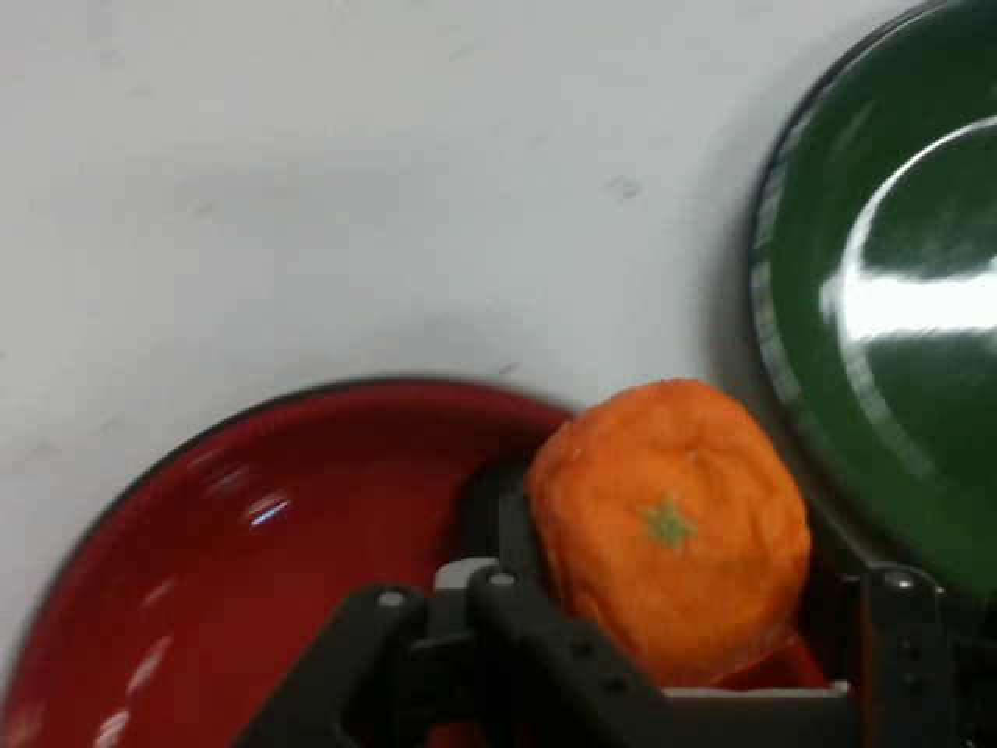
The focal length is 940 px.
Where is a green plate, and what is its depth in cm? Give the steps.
Position in the image: (874, 253)
Edge pixels: (873, 36), (873, 522)
Span in the image = 522 - 36 = 486 px
True span ≈ 15.7 cm
Distance from the camera = focal length · true span / span in the image = 940 · 15.7 / 486 = 30.4 cm
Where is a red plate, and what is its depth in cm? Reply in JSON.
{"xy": [313, 497], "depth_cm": 30.6}
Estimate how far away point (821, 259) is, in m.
0.307
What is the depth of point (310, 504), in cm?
30.6
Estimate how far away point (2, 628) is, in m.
0.315
